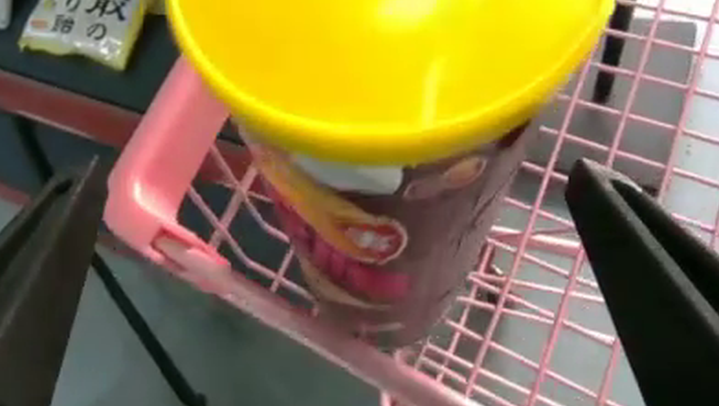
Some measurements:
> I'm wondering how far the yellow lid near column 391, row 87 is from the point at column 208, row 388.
86.7 cm.
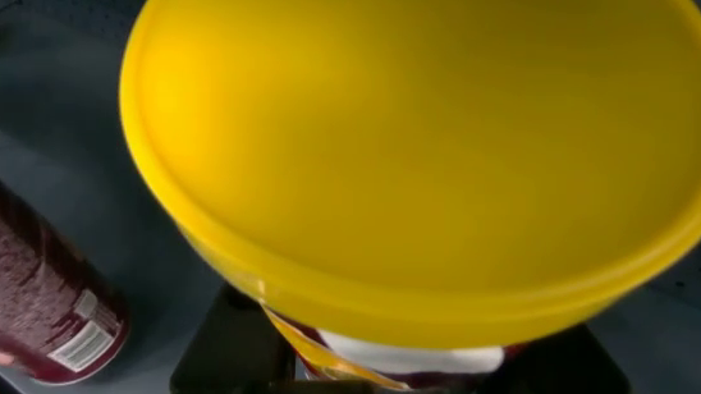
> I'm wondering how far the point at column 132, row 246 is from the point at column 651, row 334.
36.4 cm.
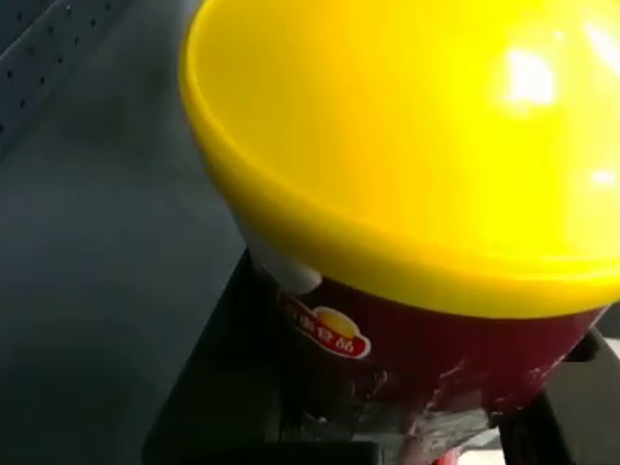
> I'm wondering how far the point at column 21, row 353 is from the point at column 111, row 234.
7.7 cm.
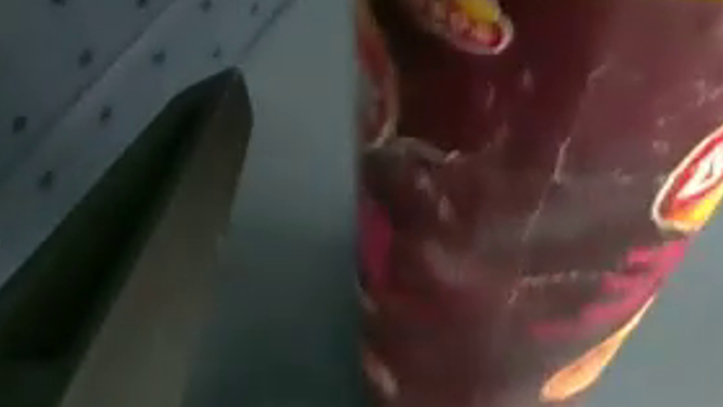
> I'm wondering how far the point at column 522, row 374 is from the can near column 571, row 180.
7.0 cm.
